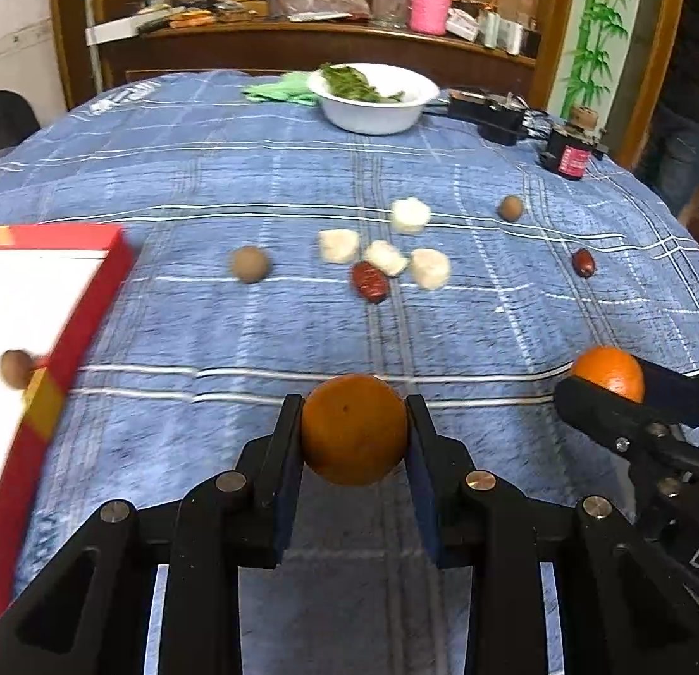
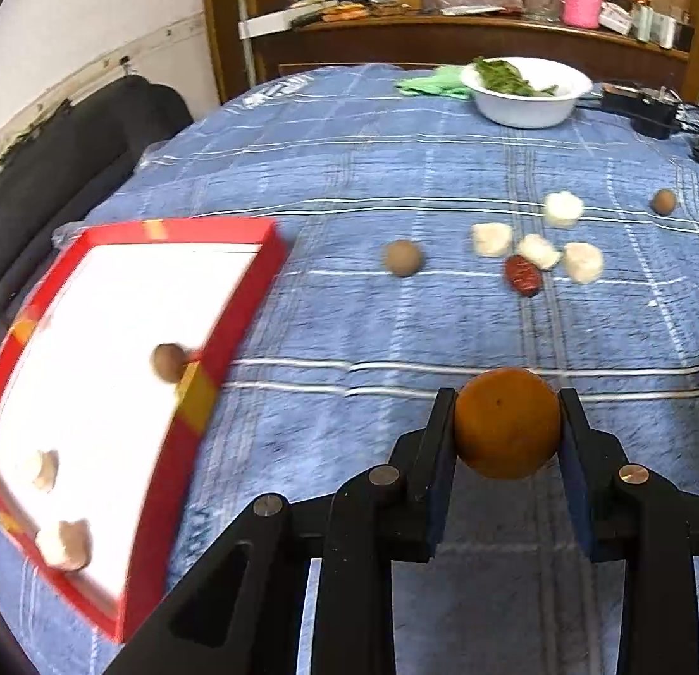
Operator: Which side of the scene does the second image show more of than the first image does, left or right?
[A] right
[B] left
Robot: [B]
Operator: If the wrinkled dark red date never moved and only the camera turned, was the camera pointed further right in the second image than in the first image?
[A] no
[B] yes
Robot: [A]
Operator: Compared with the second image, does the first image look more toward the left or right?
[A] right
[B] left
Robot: [A]
